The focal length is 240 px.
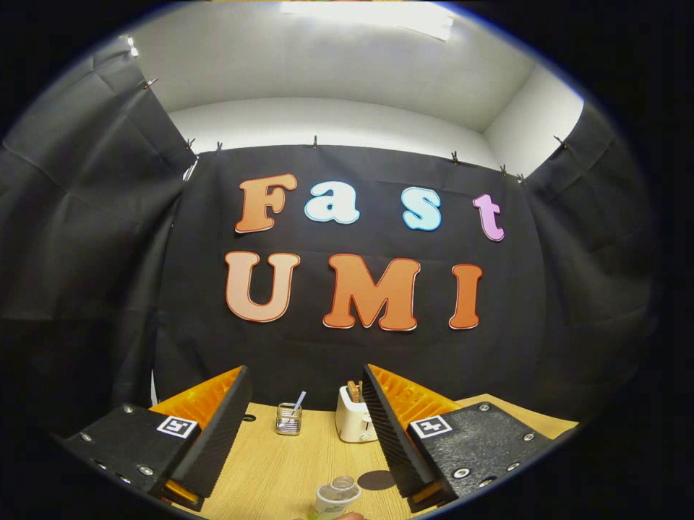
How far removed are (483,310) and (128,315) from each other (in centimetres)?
142.0

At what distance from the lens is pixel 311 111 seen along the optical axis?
1.776 metres

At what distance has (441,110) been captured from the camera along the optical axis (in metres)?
1.869

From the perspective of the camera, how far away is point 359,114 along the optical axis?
181.7 cm

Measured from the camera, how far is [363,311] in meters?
0.805

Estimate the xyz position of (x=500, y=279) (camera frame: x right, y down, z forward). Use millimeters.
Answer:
(718, 93, 925)

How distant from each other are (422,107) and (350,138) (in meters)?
1.097

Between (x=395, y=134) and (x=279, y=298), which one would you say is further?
(x=395, y=134)

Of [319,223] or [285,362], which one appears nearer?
[285,362]

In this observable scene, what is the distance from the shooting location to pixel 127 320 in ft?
1.829

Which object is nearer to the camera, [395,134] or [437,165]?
[437,165]

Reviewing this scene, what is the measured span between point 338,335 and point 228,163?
43.44 inches

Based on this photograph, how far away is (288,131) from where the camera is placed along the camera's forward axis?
1.642 m

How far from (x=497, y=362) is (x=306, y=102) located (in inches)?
107.29

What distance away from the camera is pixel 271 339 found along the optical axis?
0.764 meters

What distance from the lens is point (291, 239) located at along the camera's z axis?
885mm

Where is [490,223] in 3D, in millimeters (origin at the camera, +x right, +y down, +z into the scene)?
(726, -212, 1016)
